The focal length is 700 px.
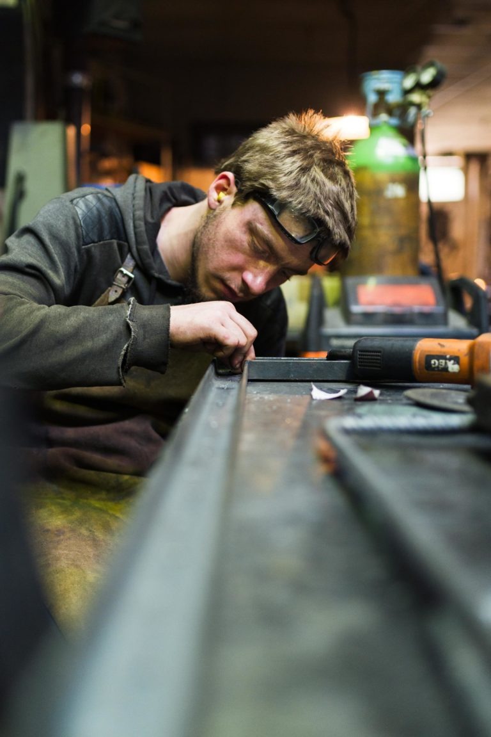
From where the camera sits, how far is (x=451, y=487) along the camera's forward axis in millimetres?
525

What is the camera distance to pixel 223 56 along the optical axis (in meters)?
7.24

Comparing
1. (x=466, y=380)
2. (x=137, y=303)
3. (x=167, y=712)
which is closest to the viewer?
(x=167, y=712)

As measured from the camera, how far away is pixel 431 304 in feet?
8.32

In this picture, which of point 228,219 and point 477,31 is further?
point 477,31

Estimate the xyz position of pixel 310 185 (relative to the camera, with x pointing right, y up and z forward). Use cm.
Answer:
(13, 37, 142)

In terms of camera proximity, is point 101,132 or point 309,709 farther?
point 101,132

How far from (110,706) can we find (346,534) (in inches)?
7.9

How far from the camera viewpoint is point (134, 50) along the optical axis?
6879mm

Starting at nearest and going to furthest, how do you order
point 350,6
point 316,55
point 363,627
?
point 363,627, point 350,6, point 316,55

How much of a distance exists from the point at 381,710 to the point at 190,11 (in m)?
6.46

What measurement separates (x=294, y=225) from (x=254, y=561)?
3.66 feet

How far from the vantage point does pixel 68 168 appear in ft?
10.8

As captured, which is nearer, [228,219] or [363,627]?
[363,627]

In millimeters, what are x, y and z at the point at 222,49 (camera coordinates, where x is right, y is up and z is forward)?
(-228, 3199, 7027)

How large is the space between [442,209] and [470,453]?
1096 centimetres

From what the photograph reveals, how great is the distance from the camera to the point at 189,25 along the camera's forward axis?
6297 millimetres

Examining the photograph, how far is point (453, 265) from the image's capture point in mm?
11141

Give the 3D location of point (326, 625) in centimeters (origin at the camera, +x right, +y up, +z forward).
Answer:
(4, -12, 34)

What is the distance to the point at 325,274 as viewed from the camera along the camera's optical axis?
3500mm

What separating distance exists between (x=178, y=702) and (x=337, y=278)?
271 centimetres

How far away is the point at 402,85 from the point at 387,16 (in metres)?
3.93

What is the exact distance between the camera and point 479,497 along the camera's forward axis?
503 mm
